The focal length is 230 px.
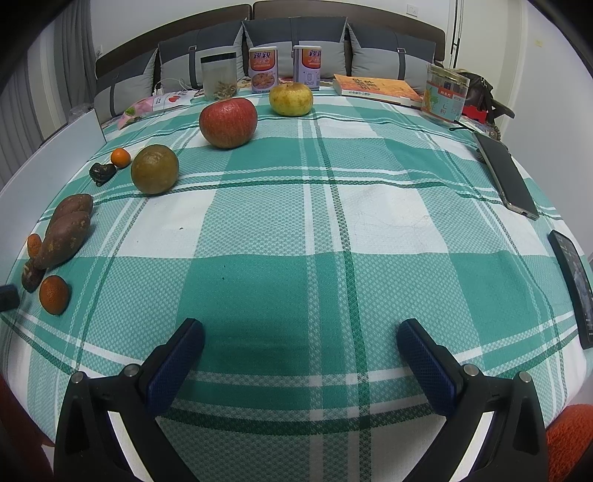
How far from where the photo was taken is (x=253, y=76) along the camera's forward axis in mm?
394

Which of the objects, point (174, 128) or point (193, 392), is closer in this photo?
point (193, 392)

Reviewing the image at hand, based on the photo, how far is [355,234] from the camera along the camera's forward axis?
0.497 ft

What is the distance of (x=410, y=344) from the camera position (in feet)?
0.30

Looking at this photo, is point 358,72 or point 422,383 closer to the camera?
point 422,383

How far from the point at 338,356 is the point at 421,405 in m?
0.05

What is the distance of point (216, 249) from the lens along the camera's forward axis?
14.4 centimetres

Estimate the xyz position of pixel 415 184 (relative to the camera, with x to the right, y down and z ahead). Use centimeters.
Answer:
(11.1, -6.8, 19.2)

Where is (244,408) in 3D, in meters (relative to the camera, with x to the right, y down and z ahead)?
(-0.025, 0.070, 0.085)

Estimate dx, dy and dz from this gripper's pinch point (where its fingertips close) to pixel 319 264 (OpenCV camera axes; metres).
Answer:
(0.010, -0.031, 0.007)

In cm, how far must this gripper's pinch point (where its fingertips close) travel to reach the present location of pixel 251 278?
3.7

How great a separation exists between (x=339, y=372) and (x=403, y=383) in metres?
0.03

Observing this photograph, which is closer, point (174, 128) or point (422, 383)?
point (422, 383)

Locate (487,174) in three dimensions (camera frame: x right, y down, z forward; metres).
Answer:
(0.266, -0.114, 0.228)

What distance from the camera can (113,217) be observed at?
168 mm

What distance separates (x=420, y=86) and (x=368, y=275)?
1.46m

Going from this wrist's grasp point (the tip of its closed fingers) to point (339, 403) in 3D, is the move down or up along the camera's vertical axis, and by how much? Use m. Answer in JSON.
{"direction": "down", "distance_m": 0.031}

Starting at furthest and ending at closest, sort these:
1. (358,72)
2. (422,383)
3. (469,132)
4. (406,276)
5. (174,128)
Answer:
(358,72) → (469,132) → (174,128) → (406,276) → (422,383)

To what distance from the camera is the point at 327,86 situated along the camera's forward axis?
479 mm

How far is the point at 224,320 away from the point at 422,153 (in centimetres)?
28.1

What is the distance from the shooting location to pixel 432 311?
0.12 metres

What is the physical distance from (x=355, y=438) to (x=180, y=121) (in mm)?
491

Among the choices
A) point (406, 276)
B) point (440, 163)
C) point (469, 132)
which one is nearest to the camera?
point (406, 276)

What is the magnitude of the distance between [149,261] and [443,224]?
0.746 feet

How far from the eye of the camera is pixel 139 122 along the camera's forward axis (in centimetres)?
39.7

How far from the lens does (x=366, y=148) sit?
23.5 centimetres

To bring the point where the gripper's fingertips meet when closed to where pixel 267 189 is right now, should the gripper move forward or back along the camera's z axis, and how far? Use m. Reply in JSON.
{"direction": "forward", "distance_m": 0.054}
